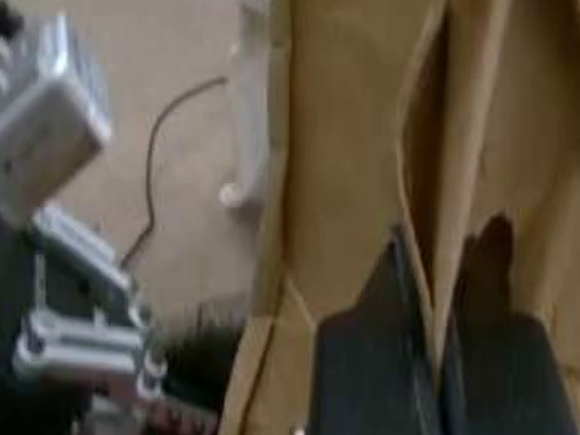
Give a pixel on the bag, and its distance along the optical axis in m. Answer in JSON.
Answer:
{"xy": [479, 48], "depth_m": 0.108}

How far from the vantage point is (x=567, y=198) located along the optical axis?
0.119m

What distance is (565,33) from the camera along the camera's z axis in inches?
4.47

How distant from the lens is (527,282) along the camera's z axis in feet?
0.400

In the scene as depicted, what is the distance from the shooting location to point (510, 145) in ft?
0.385

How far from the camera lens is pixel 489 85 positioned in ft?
0.355

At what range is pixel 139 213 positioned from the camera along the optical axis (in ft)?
3.511

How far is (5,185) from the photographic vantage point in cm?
24.1

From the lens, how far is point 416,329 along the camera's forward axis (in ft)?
0.364
